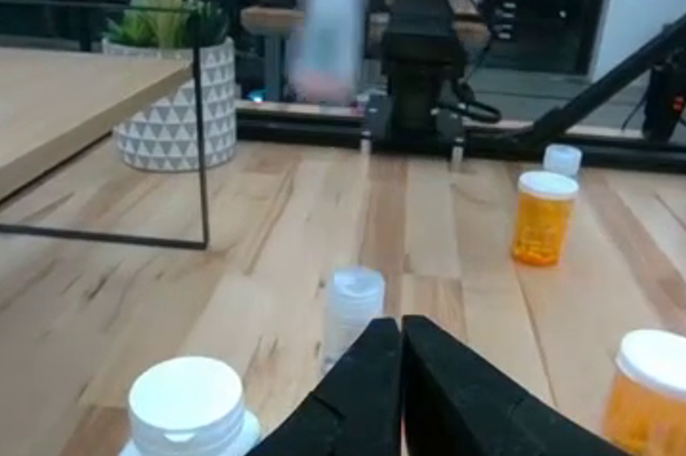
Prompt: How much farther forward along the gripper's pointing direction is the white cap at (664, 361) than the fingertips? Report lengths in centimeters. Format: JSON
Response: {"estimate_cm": 14.1}

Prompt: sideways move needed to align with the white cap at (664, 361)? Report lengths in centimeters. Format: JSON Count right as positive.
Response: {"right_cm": 13.2}

